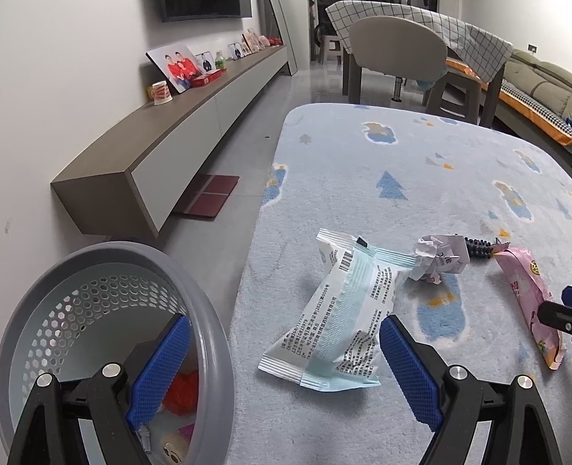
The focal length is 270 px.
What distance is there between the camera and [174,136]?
25.28 inches

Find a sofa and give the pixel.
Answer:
(565, 87)

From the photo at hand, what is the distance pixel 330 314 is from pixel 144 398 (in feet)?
0.356

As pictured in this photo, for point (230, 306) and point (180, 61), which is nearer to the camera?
point (230, 306)

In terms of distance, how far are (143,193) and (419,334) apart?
58.7 centimetres

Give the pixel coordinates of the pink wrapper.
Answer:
(531,302)

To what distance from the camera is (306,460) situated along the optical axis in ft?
0.358

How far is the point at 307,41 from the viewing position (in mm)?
2712

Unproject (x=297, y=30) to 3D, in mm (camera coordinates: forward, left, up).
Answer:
(2542, -141, 2483)

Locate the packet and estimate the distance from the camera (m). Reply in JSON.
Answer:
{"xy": [341, 319], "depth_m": 0.142}

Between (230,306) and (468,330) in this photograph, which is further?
(230,306)

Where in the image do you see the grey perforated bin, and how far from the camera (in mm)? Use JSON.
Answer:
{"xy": [70, 311], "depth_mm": 218}

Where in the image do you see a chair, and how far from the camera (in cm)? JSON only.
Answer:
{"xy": [397, 52], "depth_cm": 70.1}

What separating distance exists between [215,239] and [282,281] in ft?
2.257

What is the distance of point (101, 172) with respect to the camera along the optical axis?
1.592 ft

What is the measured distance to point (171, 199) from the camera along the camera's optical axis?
0.666 metres

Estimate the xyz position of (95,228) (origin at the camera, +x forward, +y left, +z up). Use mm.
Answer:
(608, 540, 19)

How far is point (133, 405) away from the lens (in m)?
0.055

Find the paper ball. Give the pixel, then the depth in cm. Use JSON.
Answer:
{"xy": [436, 259], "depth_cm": 17.7}

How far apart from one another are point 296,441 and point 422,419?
0.092m

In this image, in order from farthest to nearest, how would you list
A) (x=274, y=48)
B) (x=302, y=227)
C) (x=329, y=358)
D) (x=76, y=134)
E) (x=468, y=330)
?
(x=274, y=48), (x=76, y=134), (x=302, y=227), (x=468, y=330), (x=329, y=358)

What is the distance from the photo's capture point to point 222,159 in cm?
121.2

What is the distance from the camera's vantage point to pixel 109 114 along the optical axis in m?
0.692
